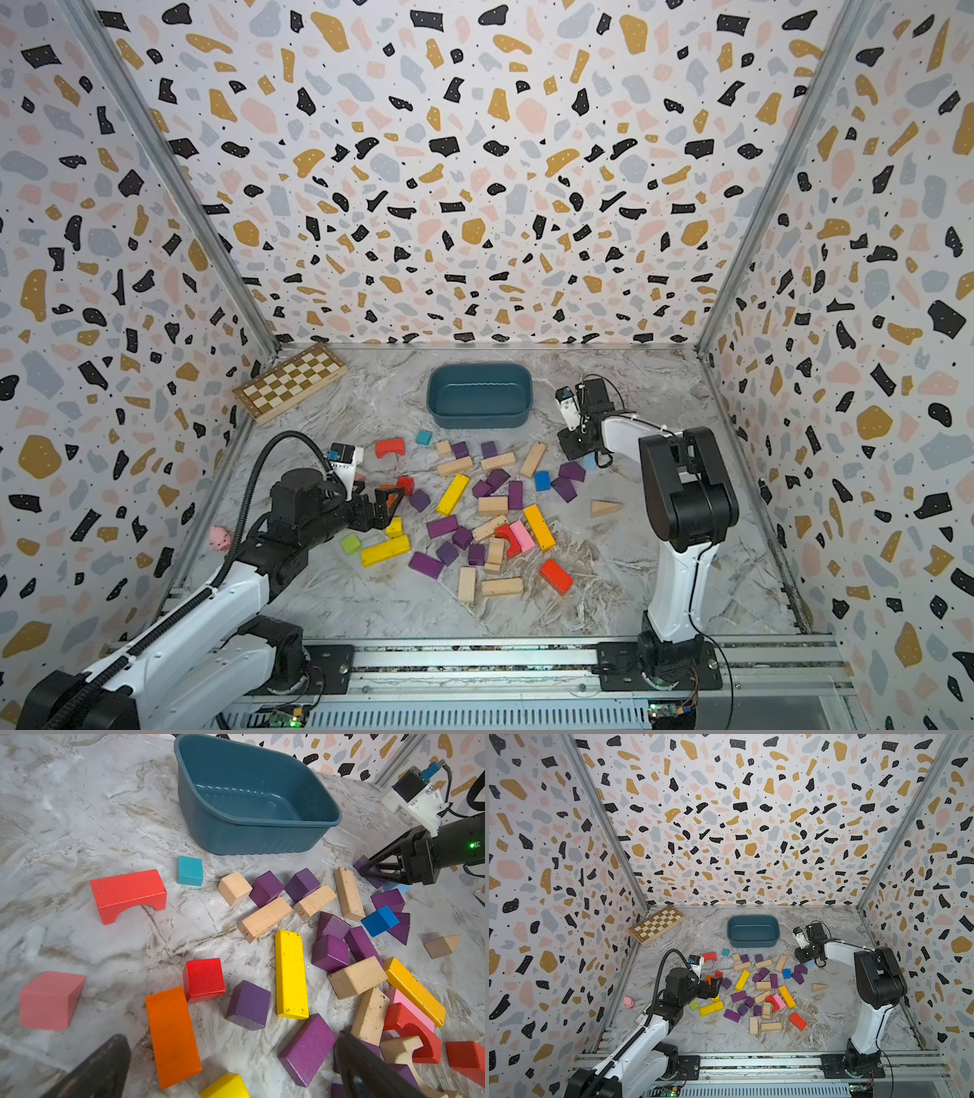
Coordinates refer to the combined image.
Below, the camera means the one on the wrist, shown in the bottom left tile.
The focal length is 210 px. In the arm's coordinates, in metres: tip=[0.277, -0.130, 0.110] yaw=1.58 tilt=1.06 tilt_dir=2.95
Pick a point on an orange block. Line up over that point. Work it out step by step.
Orange block: pixel (172, 1037)
Going straight down, the gripper lands at: (196, 1050)
Gap right in the image ≈ -0.023 m
Gap up in the image ≈ 0.005 m
Image right, in the arm's axes = (cos(yaw), sin(yaw)) = (cos(1.58), sin(1.58)) = (-0.009, 1.000)
Image up, in the arm's axes = (-sin(yaw), cos(yaw)) = (-1.000, -0.009)
Move = gap right × image right + gap up × image up = -0.023 × (-0.009, 1.000) + 0.005 × (-1.000, -0.009) = (-0.005, -0.023) m
Target = tip + move = (0.277, -0.130) + (-0.005, -0.023) = (0.272, -0.153) m
Length of the move = √((-0.005)² + (-0.023)²) = 0.024 m
Already lined up (within 0.02 m)? 0.024 ≥ 0.02, so no
